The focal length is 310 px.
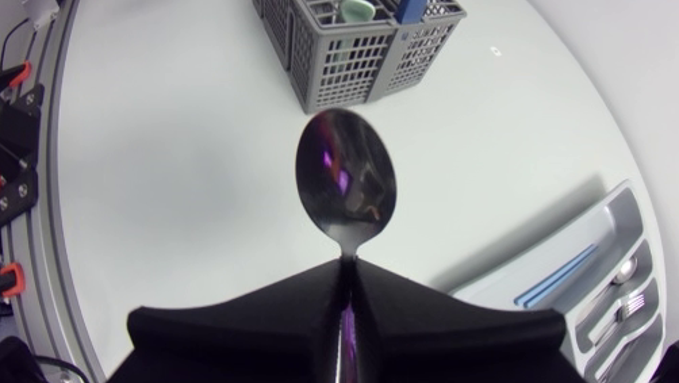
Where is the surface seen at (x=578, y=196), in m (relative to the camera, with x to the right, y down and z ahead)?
(0.335, 0.010, 0.338)

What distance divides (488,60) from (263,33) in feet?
1.046

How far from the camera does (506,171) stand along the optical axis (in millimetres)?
325

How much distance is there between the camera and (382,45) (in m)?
0.226

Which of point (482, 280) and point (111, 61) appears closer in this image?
point (482, 280)

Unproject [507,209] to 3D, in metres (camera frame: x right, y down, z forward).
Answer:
(0.189, 0.021, 0.309)

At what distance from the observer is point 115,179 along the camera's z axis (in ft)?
0.820

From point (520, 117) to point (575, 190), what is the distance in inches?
5.26

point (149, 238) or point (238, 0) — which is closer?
point (149, 238)

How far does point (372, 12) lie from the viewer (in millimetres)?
181

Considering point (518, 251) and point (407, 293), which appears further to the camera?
point (518, 251)

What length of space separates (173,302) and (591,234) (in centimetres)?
50.6

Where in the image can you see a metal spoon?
(346, 190)

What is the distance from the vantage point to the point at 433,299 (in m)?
0.062

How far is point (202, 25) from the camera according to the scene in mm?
324

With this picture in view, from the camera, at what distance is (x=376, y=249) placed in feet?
0.892

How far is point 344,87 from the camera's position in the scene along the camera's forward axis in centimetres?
27.0

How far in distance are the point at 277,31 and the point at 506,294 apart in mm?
363
